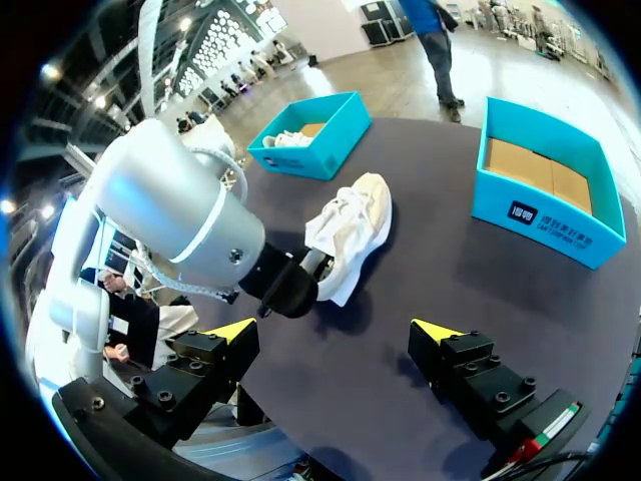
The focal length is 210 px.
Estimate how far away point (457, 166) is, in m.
0.45
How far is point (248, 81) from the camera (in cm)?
522.3
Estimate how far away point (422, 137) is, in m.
0.54
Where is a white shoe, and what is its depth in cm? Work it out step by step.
Position in the image: (352, 223)
Opposite edges: (316, 217), (371, 252)
Apparent size = √((371 − 316)² + (252 − 217)²) = 65 px
Real size ≈ 13.1 cm
Depth = focal length × real size / apparent size = 210 × 13.1 / 65 = 42.3 cm
